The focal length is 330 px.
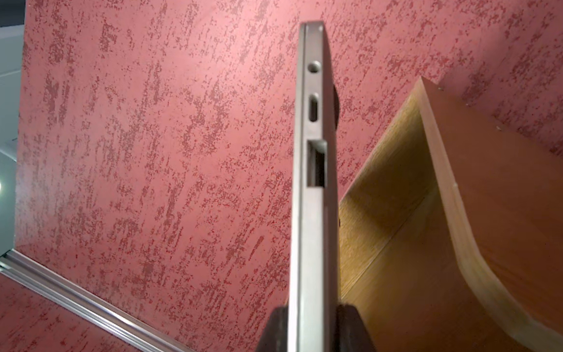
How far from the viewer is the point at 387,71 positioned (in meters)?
0.401

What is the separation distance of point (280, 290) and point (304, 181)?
23.40 inches

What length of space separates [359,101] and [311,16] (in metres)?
0.121

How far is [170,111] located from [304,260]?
486 mm

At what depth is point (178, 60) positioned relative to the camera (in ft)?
1.550

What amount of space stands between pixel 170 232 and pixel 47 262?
0.354 metres

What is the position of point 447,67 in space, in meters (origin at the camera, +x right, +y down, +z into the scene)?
(0.206, -0.126, 0.378)

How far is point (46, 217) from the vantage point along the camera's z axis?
72.6 centimetres

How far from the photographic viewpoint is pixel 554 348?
10.6 cm

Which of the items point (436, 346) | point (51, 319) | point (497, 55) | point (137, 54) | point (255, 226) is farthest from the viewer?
point (51, 319)

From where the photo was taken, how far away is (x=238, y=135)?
0.505 metres

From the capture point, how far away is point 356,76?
1.361 ft

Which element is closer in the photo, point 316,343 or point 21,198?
point 316,343

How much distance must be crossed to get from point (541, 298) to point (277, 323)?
0.334 feet

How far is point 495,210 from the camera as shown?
6.05 inches

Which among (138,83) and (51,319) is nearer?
(138,83)

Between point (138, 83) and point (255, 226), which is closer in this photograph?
point (138, 83)

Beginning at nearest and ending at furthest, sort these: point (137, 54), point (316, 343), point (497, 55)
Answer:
point (316, 343)
point (497, 55)
point (137, 54)

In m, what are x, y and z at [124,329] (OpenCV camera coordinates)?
(-0.342, 0.311, 0.798)

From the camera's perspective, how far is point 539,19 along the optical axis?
1.075ft

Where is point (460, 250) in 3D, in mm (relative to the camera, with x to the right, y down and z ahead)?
(74, 28, 132)

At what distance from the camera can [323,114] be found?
0.089 meters

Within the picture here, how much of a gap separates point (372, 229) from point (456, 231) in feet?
0.944
